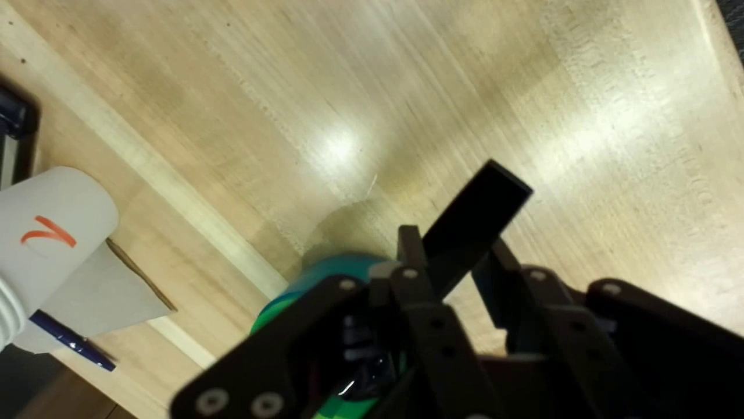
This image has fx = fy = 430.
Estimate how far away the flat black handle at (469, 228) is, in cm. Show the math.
True size ≈ 2.0 cm
Endpoints: (445, 208), (489, 245)
Size in the image = √((489 − 445)² + (245 − 208)²) = 57 px
Depth = focal length × true size ÷ size in the image = 430 × 2.0 ÷ 57 = 15.1 cm
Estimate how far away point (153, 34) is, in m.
0.22
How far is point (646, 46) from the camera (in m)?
0.17
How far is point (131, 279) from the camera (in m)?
0.34
